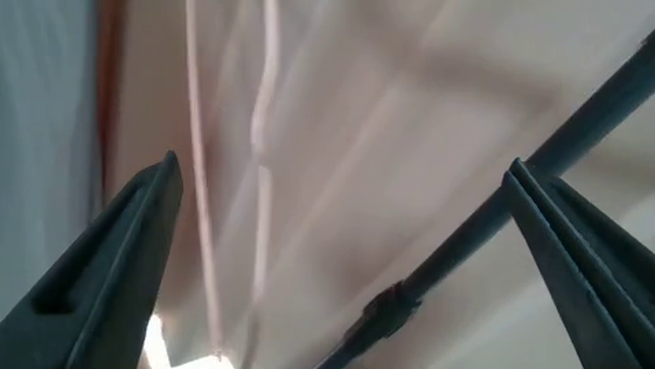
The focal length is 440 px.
<question>When you look at this picture and think about how far things are from the camera, which would you say is nearer, the surface at (224, 59) or the surface at (558, 208)? Answer in a sentence.</question>
<answer>Of the surface at (224, 59) and the surface at (558, 208), the camera is closer to the surface at (558, 208).</answer>
<question>When you look at this picture and think about how far things are from the camera, which would you say is nearer, the surface at (223, 208) or the surface at (181, 56)? Answer in a sentence.</question>
<answer>Of the surface at (223, 208) and the surface at (181, 56), the camera is closer to the surface at (181, 56).</answer>
<question>When you look at this picture and think about how far things are from the camera, which would you say is nearer, the surface at (263, 252) or the surface at (600, 47)? Answer in a sentence.</question>
<answer>Of the surface at (263, 252) and the surface at (600, 47), the camera is closer to the surface at (600, 47).</answer>
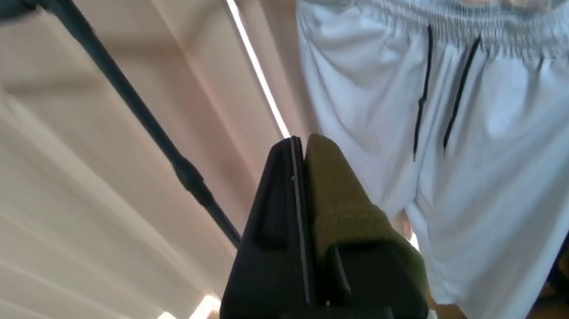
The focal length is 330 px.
<question>When you look at this picture and think about how far things are from the camera, which would you say is nearer, the surface at (147, 14) or the surface at (10, 121)? Answer in a sentence.</question>
<answer>Of the surface at (147, 14) and the surface at (10, 121), the camera is closer to the surface at (147, 14).</answer>
<question>When you look at this picture and think about how far things are from the camera, which would you say is nearer, the surface at (295, 97) or the surface at (526, 179)? Answer in a sentence.</question>
<answer>Of the surface at (295, 97) and the surface at (526, 179), the camera is closer to the surface at (526, 179).</answer>
<question>When you look at this picture and think about how far things are from the camera, which would you say is nearer, the surface at (10, 89) or the surface at (518, 160)? Answer in a sentence.</question>
<answer>Of the surface at (10, 89) and the surface at (518, 160), the camera is closer to the surface at (518, 160).</answer>
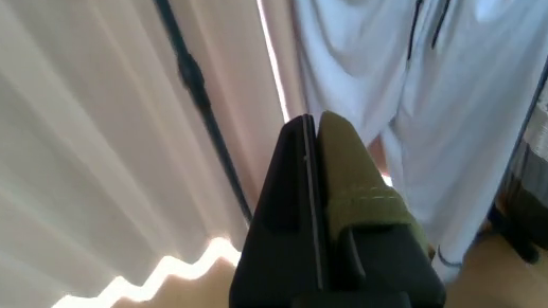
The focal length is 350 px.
<question>When you look at this picture and think about how far things are from the camera, which would you say is nearer, the surface at (457, 132) or the surface at (529, 285)? Answer in a sentence.</question>
<answer>Of the surface at (457, 132) and the surface at (529, 285), the camera is closer to the surface at (457, 132).</answer>
<question>When you look at this picture and think about how far things are from the camera, which would you say is nearer, the surface at (198, 126) or the surface at (210, 278)? Answer in a sentence.</question>
<answer>Of the surface at (198, 126) and the surface at (210, 278), the camera is closer to the surface at (198, 126).</answer>
<question>When you look at this picture and think about how far things are from the camera, which would you say is nearer, the surface at (180, 252) or the surface at (135, 148)? Answer in a sentence.</question>
<answer>Of the surface at (180, 252) and the surface at (135, 148), the camera is closer to the surface at (135, 148).</answer>
